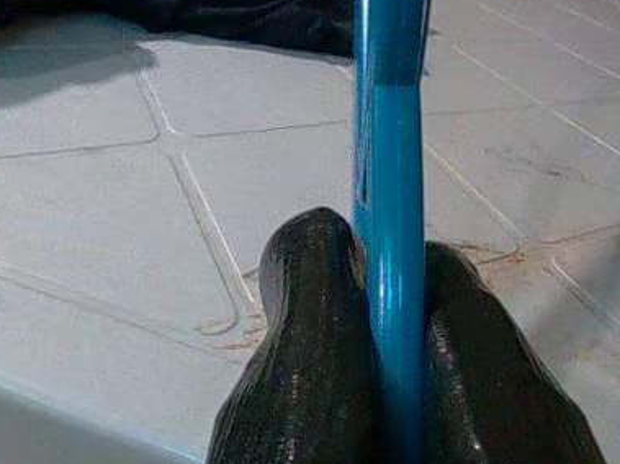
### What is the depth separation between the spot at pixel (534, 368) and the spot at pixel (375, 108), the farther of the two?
2.2 cm.

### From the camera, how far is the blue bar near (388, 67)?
8.9 cm.

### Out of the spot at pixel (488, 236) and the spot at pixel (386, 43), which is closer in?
The spot at pixel (386, 43).

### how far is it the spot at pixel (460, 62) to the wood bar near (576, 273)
I don't see any wood bar in this image.

